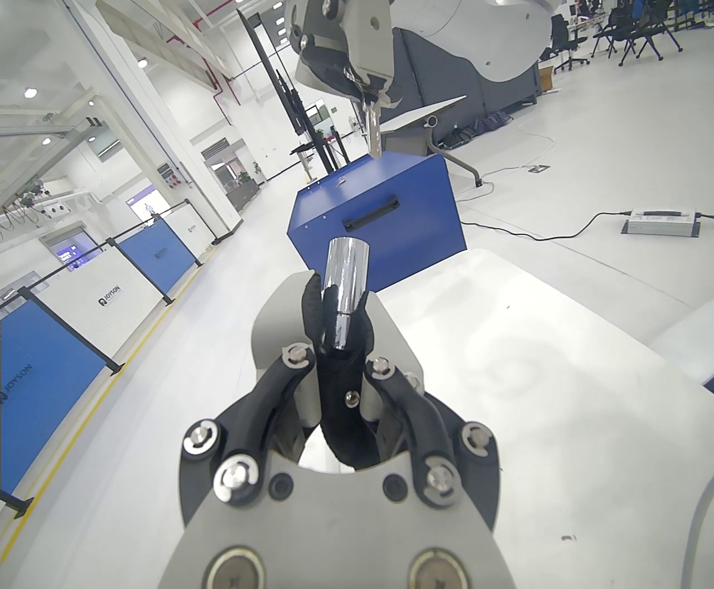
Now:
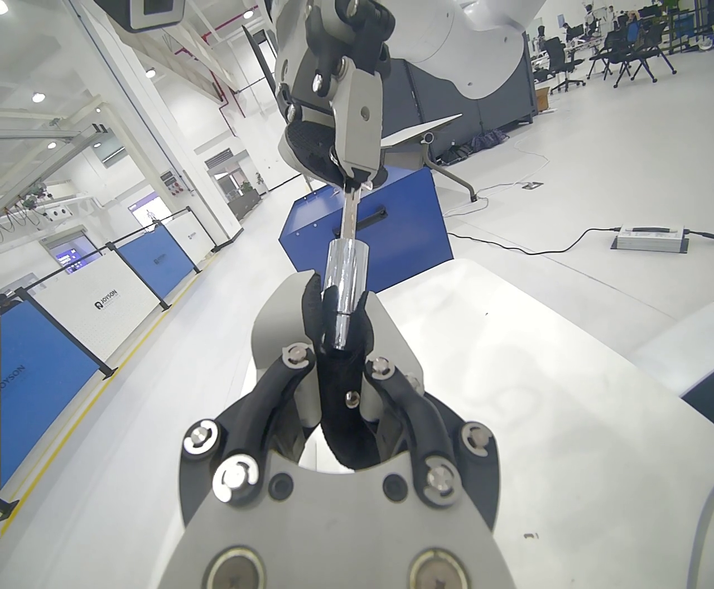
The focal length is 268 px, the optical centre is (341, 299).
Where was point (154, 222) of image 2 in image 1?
[153, 216]
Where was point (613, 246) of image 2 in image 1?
[624, 231]
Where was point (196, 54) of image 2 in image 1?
[188, 41]
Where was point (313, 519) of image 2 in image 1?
on the gripper
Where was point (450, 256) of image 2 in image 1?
[464, 247]
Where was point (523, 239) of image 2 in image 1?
[531, 224]
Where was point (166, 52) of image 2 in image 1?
[157, 40]
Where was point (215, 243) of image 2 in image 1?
[215, 235]
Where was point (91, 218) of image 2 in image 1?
[90, 214]
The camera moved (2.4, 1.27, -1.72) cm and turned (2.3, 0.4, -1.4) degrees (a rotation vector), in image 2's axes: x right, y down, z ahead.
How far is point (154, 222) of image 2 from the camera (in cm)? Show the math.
In image 1: (153, 216)
Lens distortion: small
Without the rotation = (153, 216) rotated by (-2.3, -0.4, 1.4) degrees = (154, 223)
Shift in y = 223 - 222 = 1 px, too small to triangulate
Estimated depth ≈ 459.8 cm
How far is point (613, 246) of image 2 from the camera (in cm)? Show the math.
In image 1: (624, 231)
Lens distortion: too large to triangulate
Estimated depth ≈ 124.6 cm
